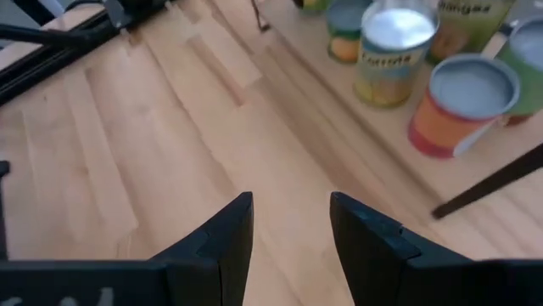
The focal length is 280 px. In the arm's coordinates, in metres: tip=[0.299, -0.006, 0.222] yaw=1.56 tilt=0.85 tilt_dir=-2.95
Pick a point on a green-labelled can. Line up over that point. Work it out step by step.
Green-labelled can: at (472, 18)
Spot straight below the gripper: (327, 262)
Offset right in the picture: about 0.163 m
Offset up in the picture: about 0.206 m
Picture right, in the arm's axes = (cos(yaw), sin(yaw)) = (cos(1.56), sin(1.56)) = (0.011, 1.000)
Picture up, in the arm's axes = (-sin(yaw), cos(yaw)) = (-1.000, 0.011)
Move = offset right * picture right + offset up * picture up = 0.163 * (0.011, 1.000) + 0.206 * (-1.000, 0.011) = (-0.204, 0.165) m
Goal = tip + move = (0.299, -0.006) + (-0.204, 0.165) = (0.095, 0.159) m
Length of the move = sqrt((-0.204)^2 + 0.165^2) = 0.262 m
Lined up before moving (within 0.02 m)? 0.262 >= 0.02, so no
